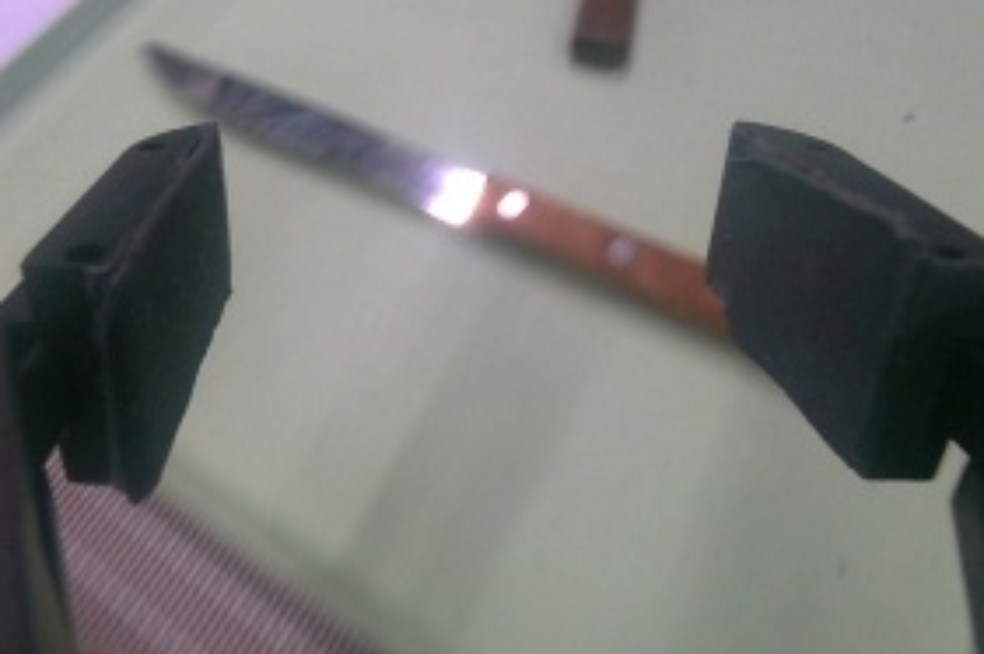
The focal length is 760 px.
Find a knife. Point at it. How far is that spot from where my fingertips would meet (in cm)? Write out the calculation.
Where the fingertips would meet: pixel (457, 215), depth ≈ 10.8 cm
Knife: pixel (418, 180), depth ≈ 18.9 cm
Forward = object depth - fingertip depth = 18.9 - 10.8 = 8.1 cm
Right of the fingertips ≈ -0.6 cm
Down from the fingertips ≈ -1.2 cm
Straight-line distance = sqrt(forward^2 + right^2 + down^2) = sqrt(8.1^2 + (-0.6)^2 + (-1.2)^2) = 8.2 cm
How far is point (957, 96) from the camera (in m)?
0.201
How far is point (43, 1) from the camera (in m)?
0.238
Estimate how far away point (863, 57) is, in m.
0.209
